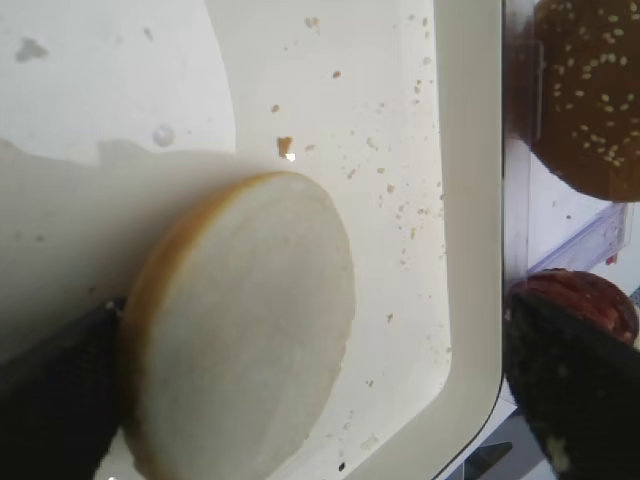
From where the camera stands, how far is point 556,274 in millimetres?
249

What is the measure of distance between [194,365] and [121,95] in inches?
2.71

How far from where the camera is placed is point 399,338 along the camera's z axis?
0.22m

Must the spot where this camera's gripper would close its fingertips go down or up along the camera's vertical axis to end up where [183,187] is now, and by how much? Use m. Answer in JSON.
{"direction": "up", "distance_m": 0.036}

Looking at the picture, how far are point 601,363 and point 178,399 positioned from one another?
87mm

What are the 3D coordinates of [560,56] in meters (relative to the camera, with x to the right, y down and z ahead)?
(0.088, -0.059, 0.181)

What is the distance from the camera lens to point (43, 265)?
0.12 meters

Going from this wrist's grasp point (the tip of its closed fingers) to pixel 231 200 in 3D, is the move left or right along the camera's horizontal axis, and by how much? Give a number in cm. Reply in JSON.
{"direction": "left", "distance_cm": 2.4}

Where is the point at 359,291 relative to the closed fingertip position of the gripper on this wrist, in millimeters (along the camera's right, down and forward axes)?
(14, 2, 77)

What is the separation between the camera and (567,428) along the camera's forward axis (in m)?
0.10

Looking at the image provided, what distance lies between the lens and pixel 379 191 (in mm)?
192

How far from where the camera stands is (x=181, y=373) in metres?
0.11

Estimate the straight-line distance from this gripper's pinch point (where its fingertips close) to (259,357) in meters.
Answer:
0.03

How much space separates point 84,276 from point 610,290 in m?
0.23

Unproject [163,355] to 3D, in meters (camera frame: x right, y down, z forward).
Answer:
(-0.035, 0.031, 0.109)

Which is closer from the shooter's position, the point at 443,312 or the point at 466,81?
the point at 466,81

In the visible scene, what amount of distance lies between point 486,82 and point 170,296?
14.3 centimetres

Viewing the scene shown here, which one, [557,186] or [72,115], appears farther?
[557,186]

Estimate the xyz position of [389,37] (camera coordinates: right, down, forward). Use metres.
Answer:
(0.024, -0.064, 0.176)

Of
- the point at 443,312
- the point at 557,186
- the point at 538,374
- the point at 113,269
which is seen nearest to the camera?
the point at 538,374

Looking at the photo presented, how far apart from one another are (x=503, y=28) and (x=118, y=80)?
0.438 ft

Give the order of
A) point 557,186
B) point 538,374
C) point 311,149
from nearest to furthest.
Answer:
point 538,374 → point 311,149 → point 557,186

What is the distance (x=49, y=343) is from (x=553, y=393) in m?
0.10

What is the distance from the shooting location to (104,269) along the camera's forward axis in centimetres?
13.1

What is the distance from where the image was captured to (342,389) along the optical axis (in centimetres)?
20.6

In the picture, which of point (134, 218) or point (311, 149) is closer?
point (134, 218)

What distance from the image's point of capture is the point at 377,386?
0.726 ft
